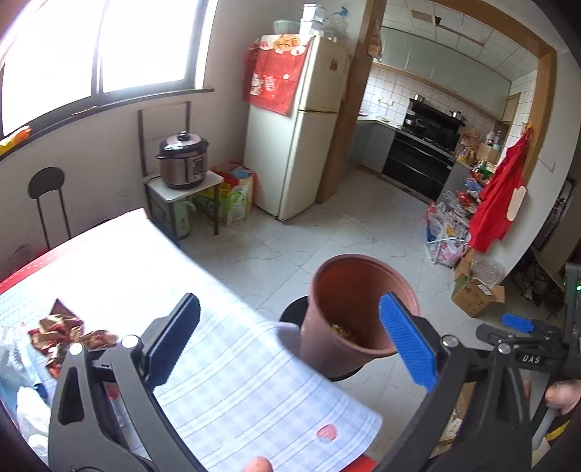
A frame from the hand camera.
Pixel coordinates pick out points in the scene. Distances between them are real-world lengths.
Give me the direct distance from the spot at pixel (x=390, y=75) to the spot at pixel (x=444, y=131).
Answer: Looks like 121.6 centimetres.
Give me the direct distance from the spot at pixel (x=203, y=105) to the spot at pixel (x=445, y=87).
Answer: Looks like 305.7 centimetres.
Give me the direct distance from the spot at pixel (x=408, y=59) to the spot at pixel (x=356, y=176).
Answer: Looks like 200.9 centimetres.
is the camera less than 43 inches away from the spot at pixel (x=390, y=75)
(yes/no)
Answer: no
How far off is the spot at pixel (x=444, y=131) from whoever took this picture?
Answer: The spot at pixel (x=444, y=131) sits about 244.4 centimetres away.
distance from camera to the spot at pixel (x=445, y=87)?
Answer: The depth is 202.8 centimetres.
